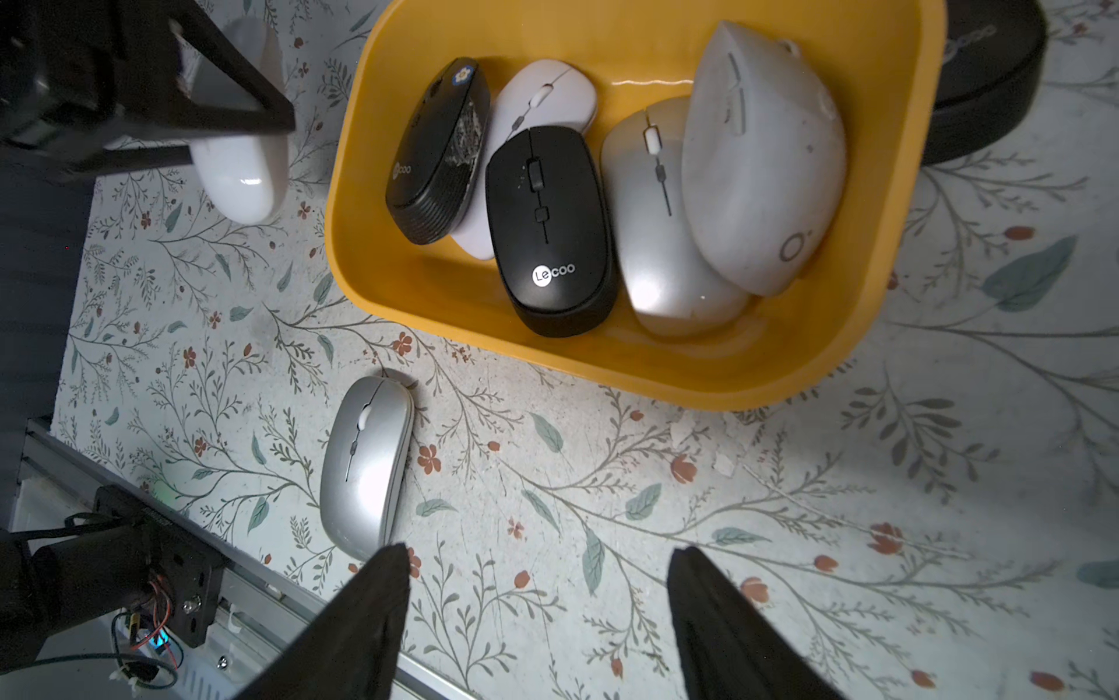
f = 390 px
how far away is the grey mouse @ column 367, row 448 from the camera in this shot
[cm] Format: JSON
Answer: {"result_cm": 25}
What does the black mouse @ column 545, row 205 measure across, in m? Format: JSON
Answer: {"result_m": 0.06}
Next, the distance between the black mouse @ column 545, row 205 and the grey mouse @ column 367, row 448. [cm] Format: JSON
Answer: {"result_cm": 18}
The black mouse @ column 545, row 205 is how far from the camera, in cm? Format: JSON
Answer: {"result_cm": 19}
